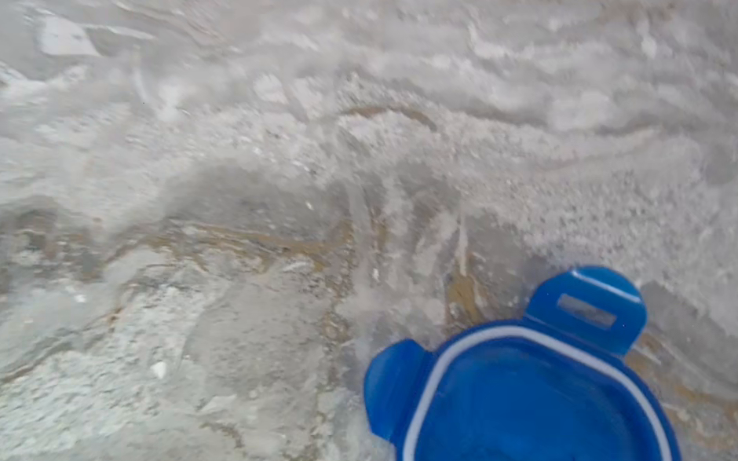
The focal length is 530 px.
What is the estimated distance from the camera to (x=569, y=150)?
0.23 m

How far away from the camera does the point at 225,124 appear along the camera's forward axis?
234mm

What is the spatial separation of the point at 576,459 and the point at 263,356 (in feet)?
0.38

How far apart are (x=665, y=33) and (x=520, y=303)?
124 mm

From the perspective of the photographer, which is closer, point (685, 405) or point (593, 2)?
point (685, 405)

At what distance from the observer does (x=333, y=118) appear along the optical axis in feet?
0.77

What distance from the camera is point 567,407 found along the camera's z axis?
0.20m

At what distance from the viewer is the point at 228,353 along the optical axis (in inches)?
8.02

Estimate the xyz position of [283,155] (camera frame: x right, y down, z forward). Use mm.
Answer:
(-40, -31, 230)

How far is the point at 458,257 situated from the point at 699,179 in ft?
0.31

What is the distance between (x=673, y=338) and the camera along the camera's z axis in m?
0.21

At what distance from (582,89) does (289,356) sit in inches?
6.23

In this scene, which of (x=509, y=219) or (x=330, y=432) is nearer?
(x=330, y=432)

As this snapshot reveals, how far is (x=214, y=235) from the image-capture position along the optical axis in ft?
0.72

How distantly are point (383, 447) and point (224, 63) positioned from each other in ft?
0.56

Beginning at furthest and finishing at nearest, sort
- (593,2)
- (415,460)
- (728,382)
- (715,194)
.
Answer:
1. (593,2)
2. (715,194)
3. (728,382)
4. (415,460)

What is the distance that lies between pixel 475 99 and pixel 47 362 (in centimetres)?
21.0

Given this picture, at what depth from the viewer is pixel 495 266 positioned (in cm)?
21.9

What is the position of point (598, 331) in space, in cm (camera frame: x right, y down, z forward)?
(7.6, 3.3, 20.5)

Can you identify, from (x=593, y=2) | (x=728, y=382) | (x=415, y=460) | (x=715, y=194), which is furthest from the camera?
(x=593, y=2)

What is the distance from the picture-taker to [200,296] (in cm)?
21.0

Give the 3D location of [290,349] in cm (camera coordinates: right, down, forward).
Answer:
(-3.3, 4.4, 20.6)

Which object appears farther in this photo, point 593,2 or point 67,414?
point 593,2
